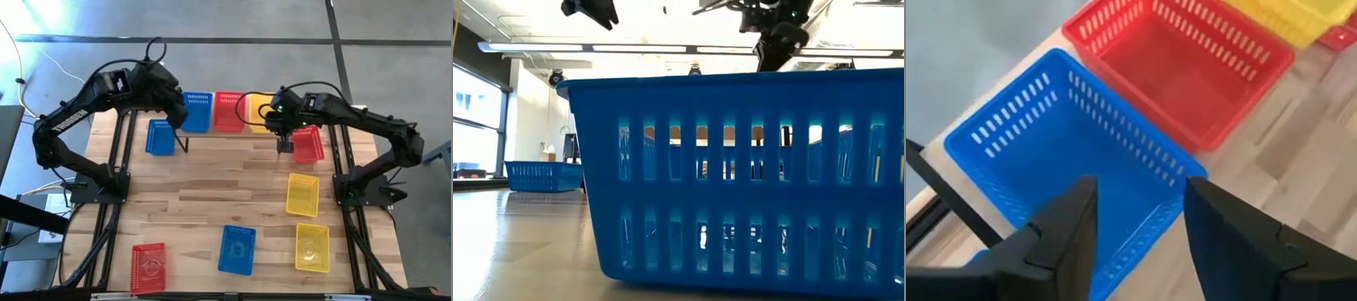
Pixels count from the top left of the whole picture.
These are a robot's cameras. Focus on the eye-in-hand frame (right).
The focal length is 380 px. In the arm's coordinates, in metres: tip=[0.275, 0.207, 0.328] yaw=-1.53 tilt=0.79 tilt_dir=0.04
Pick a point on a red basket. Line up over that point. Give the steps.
Red basket: at (1187, 53)
Going straight down, the gripper lands at: (1131, 256)
Gap right in the picture ≈ 0.060 m
Gap up in the picture ≈ 0.191 m
Picture right, in the arm's axes = (cos(yaw), sin(yaw)) = (cos(-1.53), sin(-1.53)) = (0.041, -0.999)
Picture up, in the arm's axes = (-sin(yaw), cos(yaw)) = (0.999, 0.041)
Move = gap right × picture right + gap up × picture up = 0.060 × (0.041, -0.999) + 0.191 × (0.999, 0.041) = (0.193, -0.052) m
Goal = tip + move = (0.275, 0.207) + (0.193, -0.052) = (0.468, 0.155) m
Distance to move = √(0.193² + (-0.052)²) = 0.200 m
Lined up before moving (within 0.02 m)? 0.200 ≥ 0.02, so no
